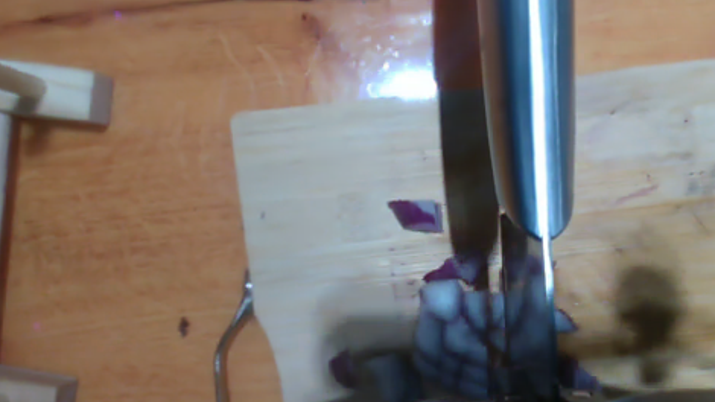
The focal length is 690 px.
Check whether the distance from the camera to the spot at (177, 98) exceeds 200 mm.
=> Yes.
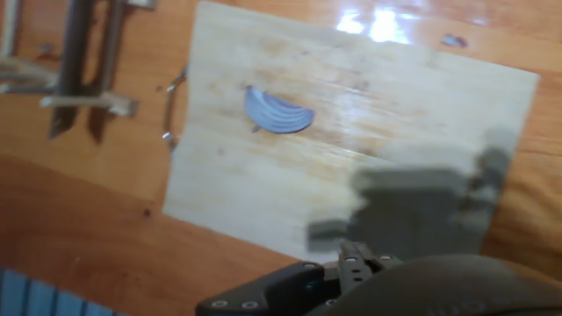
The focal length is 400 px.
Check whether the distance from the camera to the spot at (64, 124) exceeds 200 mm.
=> Yes.
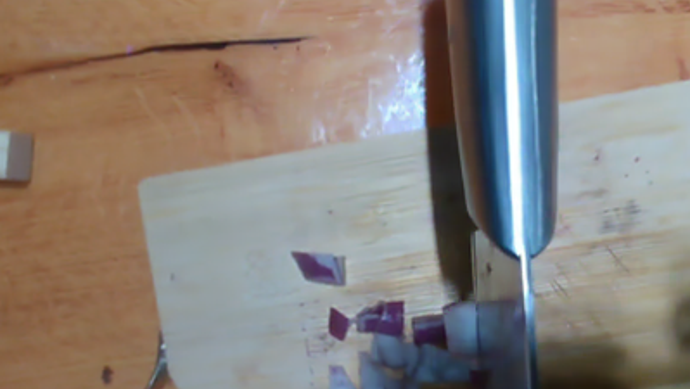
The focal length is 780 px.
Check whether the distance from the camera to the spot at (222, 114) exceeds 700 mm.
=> No.
